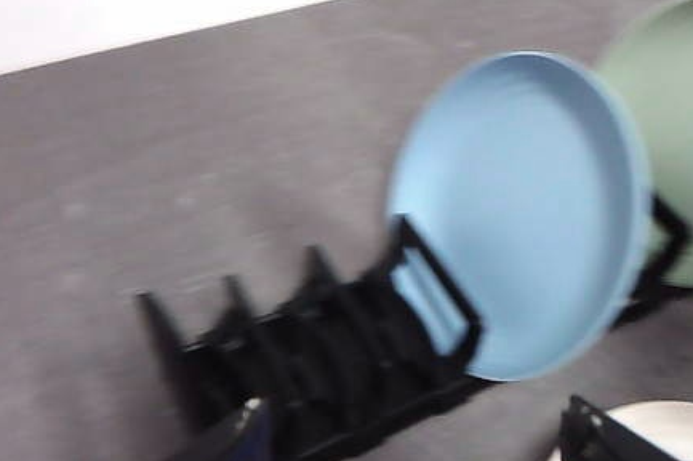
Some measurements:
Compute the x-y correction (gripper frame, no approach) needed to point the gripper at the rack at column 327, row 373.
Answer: Left 5.8 cm; down 15.2 cm
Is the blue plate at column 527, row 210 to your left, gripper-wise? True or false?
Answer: False
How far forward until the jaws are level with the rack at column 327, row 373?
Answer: Around 30.3 cm
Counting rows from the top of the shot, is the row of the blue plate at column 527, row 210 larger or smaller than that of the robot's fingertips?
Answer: Smaller
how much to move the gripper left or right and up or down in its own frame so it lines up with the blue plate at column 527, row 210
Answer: Right 7.0 cm; down 5.0 cm
